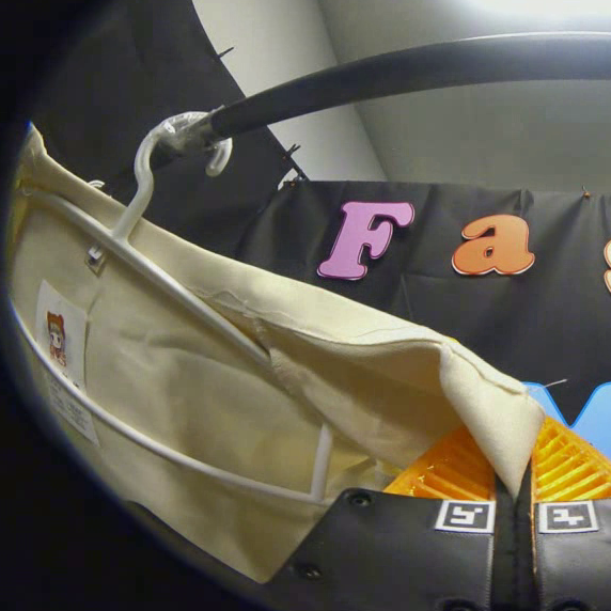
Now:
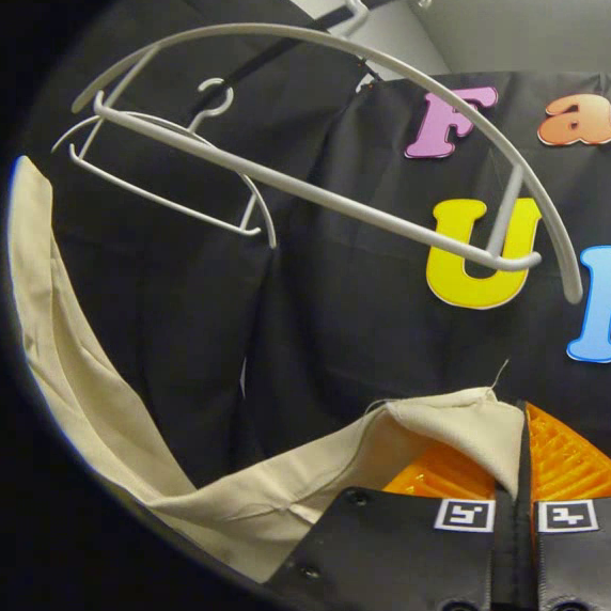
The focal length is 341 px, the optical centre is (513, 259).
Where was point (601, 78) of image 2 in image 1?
[522, 194]
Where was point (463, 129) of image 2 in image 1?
[376, 250]
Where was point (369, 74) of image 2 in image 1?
[293, 169]
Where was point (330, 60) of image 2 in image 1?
[255, 150]
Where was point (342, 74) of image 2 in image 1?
[265, 167]
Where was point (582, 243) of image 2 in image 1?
hidden
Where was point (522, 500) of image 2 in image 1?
on the gripper
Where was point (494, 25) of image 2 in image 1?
[426, 128]
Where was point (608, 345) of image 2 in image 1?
hidden
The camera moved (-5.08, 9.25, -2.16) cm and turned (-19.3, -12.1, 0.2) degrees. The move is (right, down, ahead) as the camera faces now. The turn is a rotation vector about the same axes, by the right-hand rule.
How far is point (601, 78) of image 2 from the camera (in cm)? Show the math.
Match in image 1: (522, 194)
Lens distortion: too large to triangulate
Depth ≈ 93.3 cm
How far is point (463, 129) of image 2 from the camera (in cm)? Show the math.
Match in image 1: (376, 250)
Lens distortion: too large to triangulate
Depth ≈ 95.3 cm
